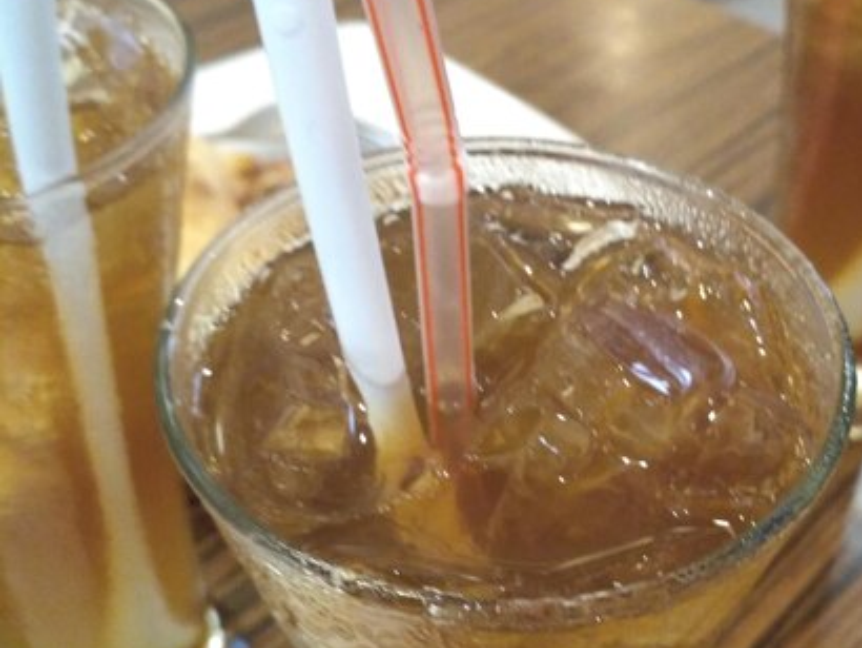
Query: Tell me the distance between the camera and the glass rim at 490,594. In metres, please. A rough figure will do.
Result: 0.24 meters
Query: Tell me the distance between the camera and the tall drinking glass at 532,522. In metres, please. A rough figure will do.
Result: 0.26 meters
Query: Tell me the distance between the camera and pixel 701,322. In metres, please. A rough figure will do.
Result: 0.29 meters
